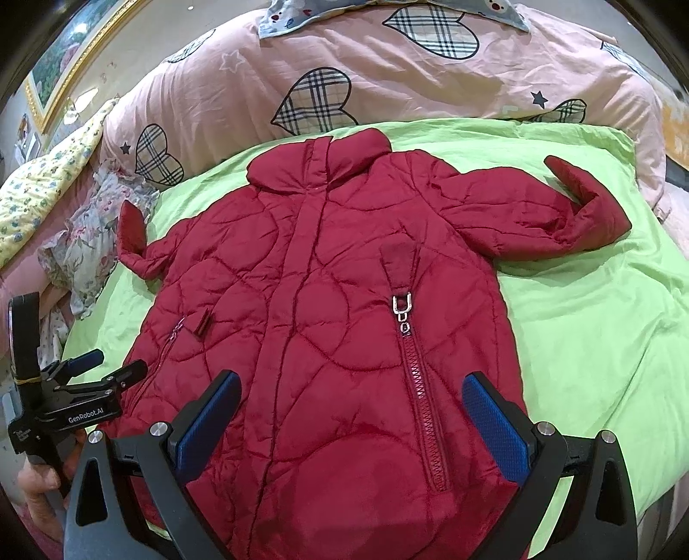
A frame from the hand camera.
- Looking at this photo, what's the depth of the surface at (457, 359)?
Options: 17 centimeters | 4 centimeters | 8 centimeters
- 17 centimeters
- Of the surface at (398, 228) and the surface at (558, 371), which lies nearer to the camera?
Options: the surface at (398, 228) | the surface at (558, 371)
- the surface at (558, 371)
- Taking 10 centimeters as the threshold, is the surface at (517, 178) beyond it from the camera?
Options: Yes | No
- Yes
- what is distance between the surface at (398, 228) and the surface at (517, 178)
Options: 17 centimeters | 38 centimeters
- 17 centimeters
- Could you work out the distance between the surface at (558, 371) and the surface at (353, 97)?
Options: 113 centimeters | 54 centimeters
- 54 centimeters
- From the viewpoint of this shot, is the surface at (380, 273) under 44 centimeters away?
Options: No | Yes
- Yes
